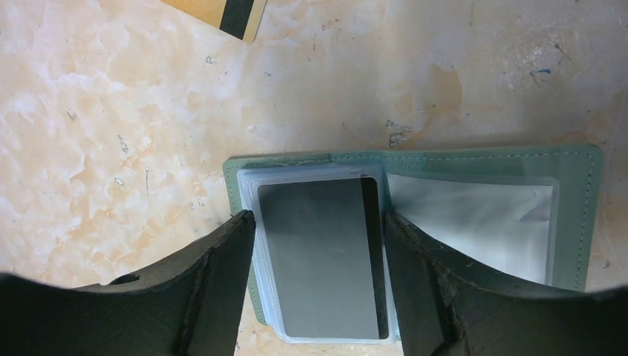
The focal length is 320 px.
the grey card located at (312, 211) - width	5 cm
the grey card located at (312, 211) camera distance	15 cm
